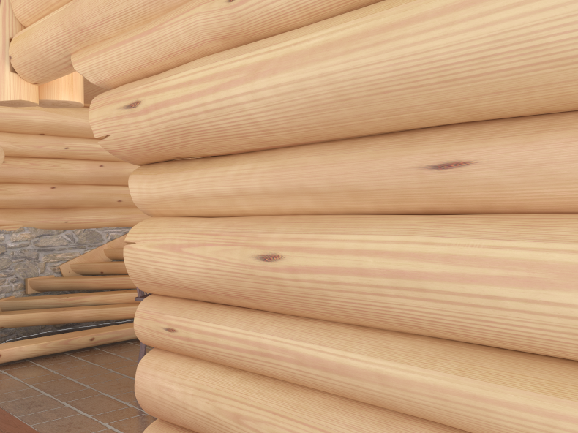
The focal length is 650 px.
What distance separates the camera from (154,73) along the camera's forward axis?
12.7ft

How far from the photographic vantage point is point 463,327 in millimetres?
2111

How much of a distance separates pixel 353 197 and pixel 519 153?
2.52 feet

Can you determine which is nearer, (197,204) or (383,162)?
(383,162)

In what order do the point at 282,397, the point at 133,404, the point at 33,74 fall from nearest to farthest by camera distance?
1. the point at 282,397
2. the point at 33,74
3. the point at 133,404

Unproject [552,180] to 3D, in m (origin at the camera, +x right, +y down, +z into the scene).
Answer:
(0.81, -0.11, 1.95)

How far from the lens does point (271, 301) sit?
2.89 metres

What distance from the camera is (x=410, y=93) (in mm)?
2235

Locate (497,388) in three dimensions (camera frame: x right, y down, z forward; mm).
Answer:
(654, 539, 2027)

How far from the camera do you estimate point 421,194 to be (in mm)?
2349

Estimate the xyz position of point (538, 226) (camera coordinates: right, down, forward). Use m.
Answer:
(0.76, 0.03, 1.96)

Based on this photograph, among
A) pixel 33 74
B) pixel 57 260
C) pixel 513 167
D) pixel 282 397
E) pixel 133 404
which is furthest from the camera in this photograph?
pixel 57 260

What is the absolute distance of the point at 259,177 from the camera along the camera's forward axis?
3034 mm

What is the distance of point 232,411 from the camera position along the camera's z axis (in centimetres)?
302

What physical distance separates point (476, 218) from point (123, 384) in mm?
5009

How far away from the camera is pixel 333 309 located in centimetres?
257

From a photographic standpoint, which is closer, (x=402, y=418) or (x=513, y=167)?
(x=513, y=167)

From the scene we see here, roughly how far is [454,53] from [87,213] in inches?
325

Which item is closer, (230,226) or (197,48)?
(230,226)

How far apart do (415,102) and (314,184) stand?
0.65 m

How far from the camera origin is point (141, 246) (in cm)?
366

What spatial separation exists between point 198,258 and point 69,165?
6.72m

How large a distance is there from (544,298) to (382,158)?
861mm
